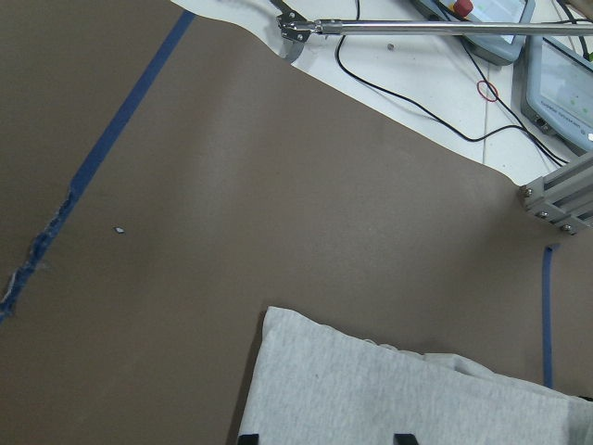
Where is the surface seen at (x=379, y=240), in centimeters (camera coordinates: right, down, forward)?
(6.8, 1.3, 35.5)

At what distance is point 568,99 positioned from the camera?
71.1 cm

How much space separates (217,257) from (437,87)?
1.612 ft

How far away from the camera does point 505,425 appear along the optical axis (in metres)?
0.329

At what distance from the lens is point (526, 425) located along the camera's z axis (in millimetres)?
336

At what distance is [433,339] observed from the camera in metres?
0.338

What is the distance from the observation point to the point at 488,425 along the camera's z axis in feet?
1.064

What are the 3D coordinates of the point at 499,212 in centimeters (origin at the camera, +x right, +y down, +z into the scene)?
(19.8, -1.2, 42.1)

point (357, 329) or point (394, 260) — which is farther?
point (394, 260)

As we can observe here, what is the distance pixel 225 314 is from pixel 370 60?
1.513 ft

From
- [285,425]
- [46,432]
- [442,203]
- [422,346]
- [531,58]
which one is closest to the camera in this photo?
[46,432]

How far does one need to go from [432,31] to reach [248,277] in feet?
1.650

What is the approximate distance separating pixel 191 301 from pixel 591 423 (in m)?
0.345

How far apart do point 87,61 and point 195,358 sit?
230 mm

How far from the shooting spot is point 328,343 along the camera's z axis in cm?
29.7

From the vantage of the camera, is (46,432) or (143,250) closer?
(46,432)

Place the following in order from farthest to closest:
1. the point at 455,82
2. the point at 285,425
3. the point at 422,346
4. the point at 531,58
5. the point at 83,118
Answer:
the point at 531,58 > the point at 455,82 > the point at 422,346 > the point at 83,118 > the point at 285,425

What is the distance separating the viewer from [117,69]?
326 mm

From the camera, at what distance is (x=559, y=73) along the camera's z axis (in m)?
0.733

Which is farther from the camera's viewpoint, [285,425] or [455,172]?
[455,172]

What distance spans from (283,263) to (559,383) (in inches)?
10.33

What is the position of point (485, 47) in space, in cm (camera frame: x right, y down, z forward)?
(30.0, -28.3, 68.6)

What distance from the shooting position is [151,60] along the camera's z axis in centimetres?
34.1
